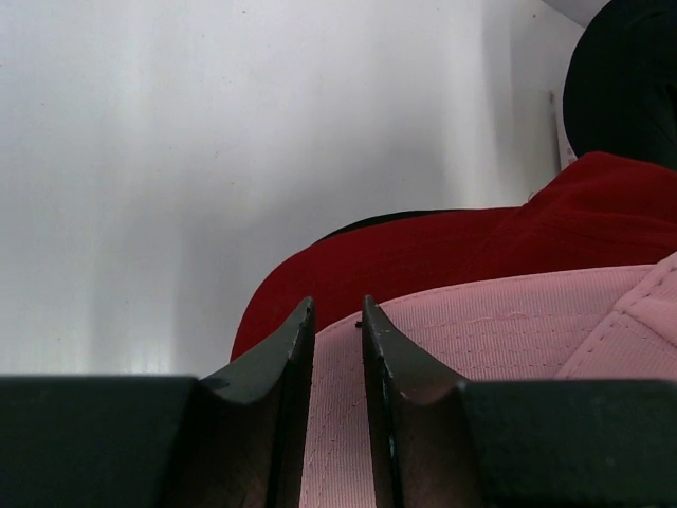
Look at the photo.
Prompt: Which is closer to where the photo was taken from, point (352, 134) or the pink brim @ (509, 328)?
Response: the pink brim @ (509, 328)

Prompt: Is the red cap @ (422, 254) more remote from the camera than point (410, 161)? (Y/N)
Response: N

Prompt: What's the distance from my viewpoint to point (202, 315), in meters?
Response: 0.235m

